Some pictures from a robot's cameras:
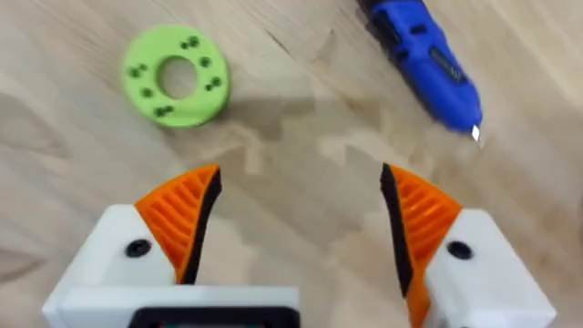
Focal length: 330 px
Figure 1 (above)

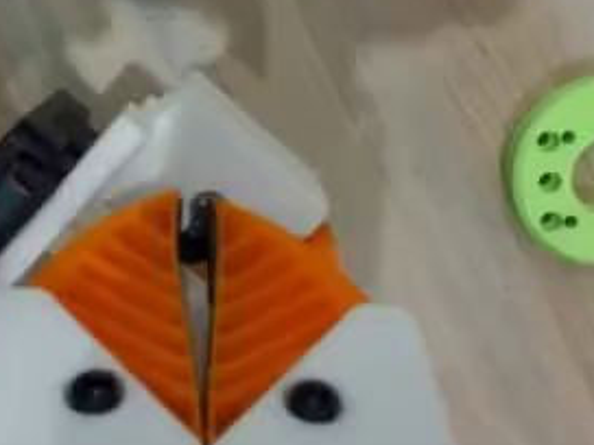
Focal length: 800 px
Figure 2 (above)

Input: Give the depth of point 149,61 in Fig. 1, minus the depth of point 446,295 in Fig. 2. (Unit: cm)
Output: -13.4 cm
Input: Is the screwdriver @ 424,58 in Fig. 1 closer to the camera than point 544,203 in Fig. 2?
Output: Yes
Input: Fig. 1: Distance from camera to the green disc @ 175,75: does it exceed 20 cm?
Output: Yes
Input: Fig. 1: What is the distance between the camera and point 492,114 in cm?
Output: ~37.3 cm
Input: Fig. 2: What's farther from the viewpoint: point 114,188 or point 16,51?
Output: Point 16,51
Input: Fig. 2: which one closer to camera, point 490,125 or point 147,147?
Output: Point 147,147
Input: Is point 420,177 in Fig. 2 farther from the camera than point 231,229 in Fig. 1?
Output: Yes
